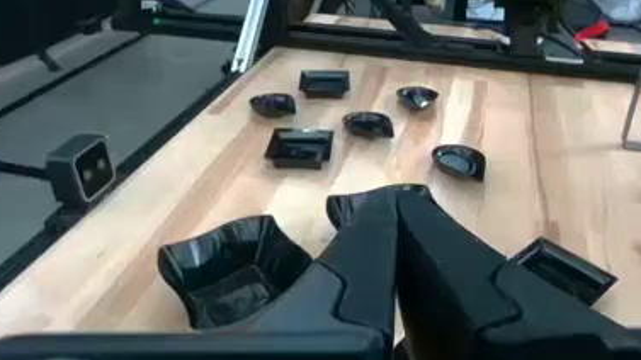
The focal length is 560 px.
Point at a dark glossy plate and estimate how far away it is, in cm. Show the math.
Position in the image: (459, 160)
Endpoints: (432, 155), (485, 166)
Apparent size = √((485 − 432)² + (166 − 155)²) = 54 px
True size ≈ 5.3 cm
Distance = focal length × true size / apparent size = 560 × 5.3 / 54 = 55.0 cm
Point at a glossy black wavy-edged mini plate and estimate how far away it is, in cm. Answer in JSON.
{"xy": [417, 97], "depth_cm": 65.6}
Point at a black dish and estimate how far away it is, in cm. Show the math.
Position in the image: (368, 126)
Endpoints: (346, 125), (391, 125)
Apparent size = 391 − 346 = 45 px
True size ≈ 4.9 cm
Distance = focal length × true size / apparent size = 560 × 4.9 / 45 = 61.0 cm
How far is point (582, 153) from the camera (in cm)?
57.0
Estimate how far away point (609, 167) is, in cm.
54.7
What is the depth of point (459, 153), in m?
0.541
